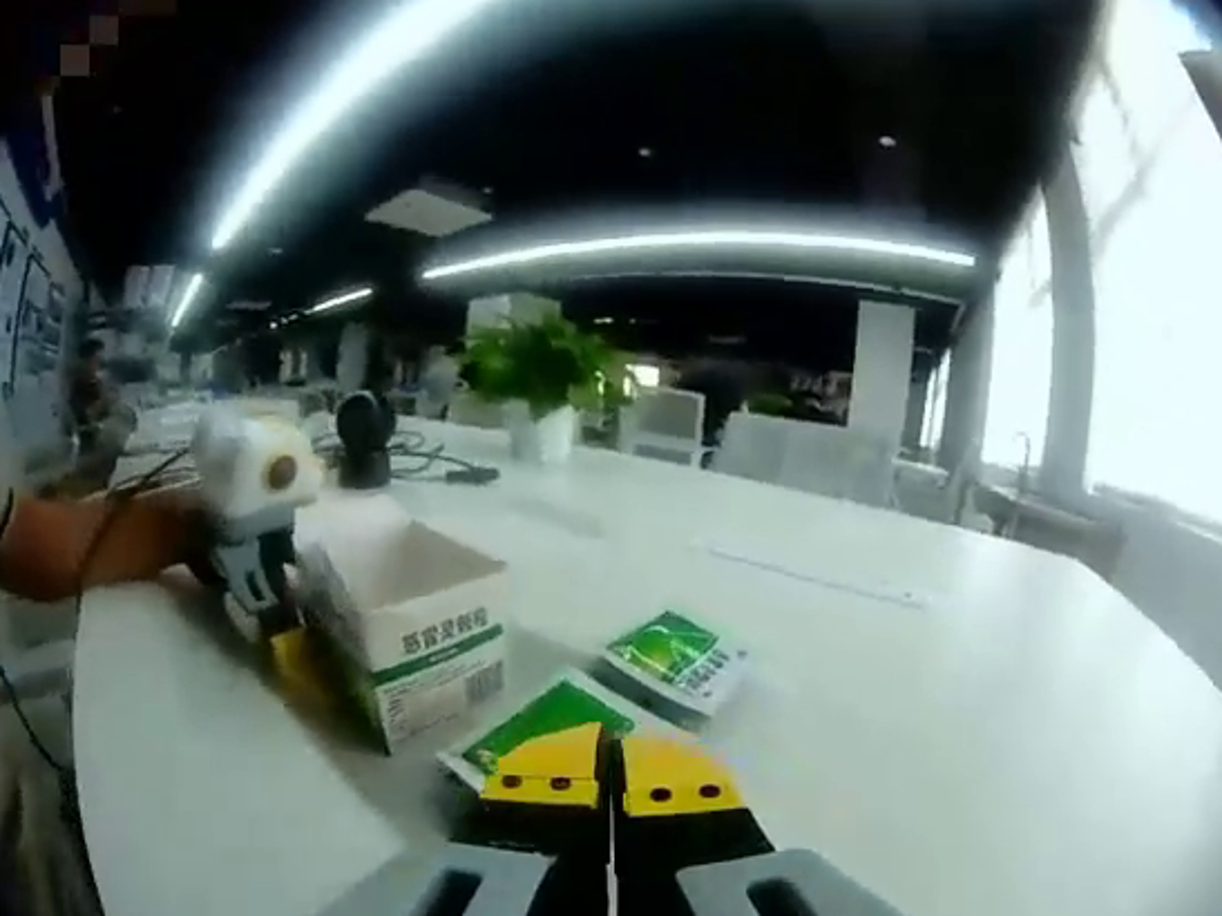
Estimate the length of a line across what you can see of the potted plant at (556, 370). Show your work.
Physical size: about 24.7 cm
Edges: (503, 405), (605, 340)
Apparent size = sqrt((605 - 503)^2 + (405 - 340)^2) = 121 px
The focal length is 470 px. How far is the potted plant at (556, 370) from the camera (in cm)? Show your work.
Distance = focal length * physical size / apparent size = 470 * 24.7 / 121 = 95.9 cm
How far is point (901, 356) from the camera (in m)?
3.84
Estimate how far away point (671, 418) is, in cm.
290.3
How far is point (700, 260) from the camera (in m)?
3.99
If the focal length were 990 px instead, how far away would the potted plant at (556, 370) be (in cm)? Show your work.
Distance = focal length * physical size / apparent size = 990 * 24.7 / 121 = 202.1 cm
